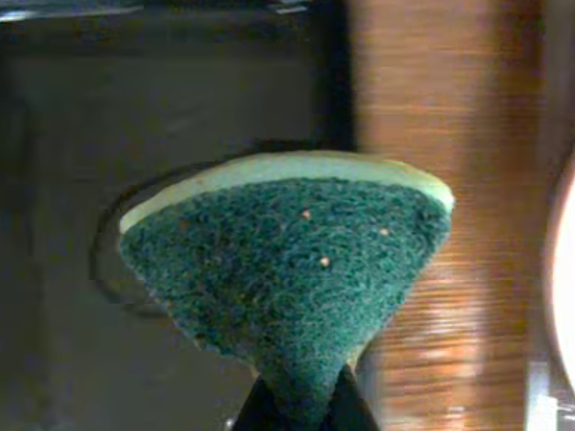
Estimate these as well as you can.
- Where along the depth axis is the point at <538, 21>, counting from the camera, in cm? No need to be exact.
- The camera is 18 cm from the point at <538, 21>.
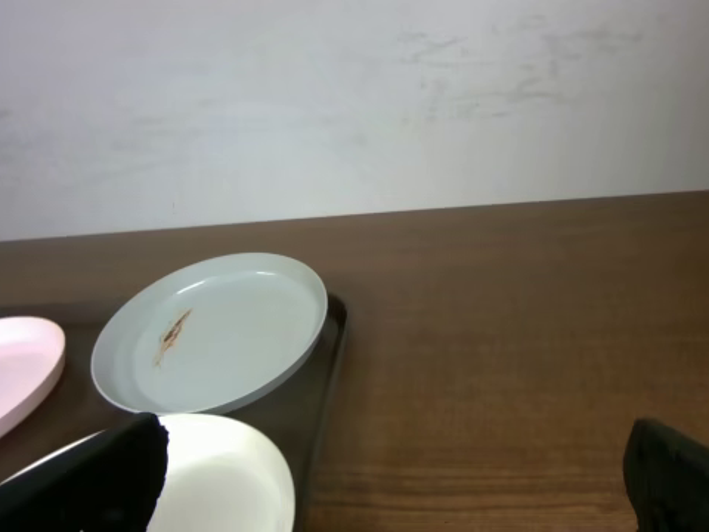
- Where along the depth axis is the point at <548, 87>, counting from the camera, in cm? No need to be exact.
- The camera is 53 cm from the point at <548, 87>.
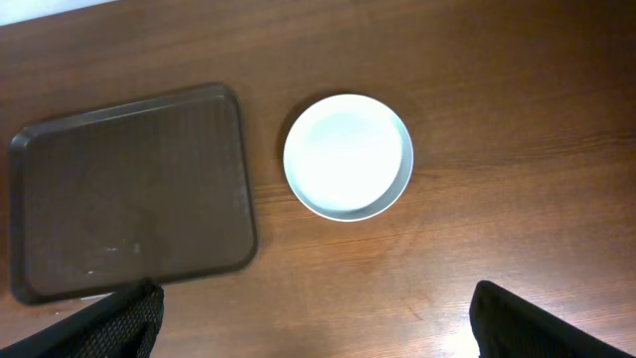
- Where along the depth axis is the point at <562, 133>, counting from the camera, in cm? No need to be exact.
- The camera is 48 cm from the point at <562, 133>.
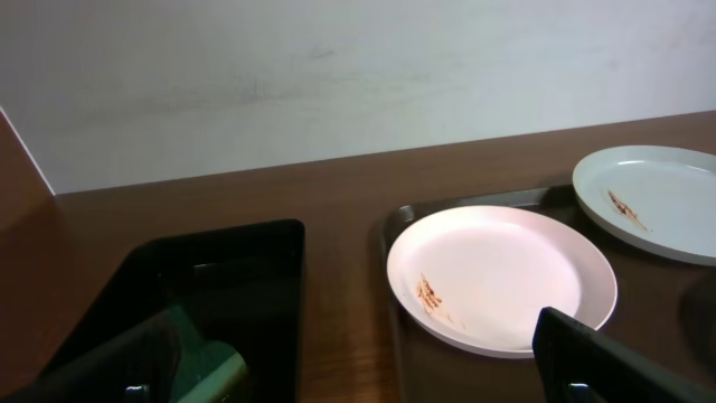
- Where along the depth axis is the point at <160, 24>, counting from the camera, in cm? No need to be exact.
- The camera is 52 cm from the point at <160, 24>.
